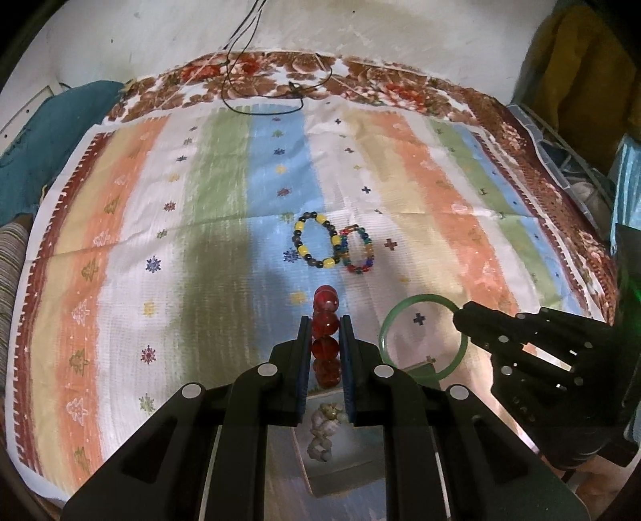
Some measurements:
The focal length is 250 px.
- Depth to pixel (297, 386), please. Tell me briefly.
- I'd say 7.3 cm.
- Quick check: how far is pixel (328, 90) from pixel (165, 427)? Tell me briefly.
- It comes to 77.3 cm.
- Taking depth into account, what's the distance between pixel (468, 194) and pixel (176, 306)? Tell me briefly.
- Looks like 57.3 cm.
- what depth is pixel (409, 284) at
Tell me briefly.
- 31.8 cm from the camera.
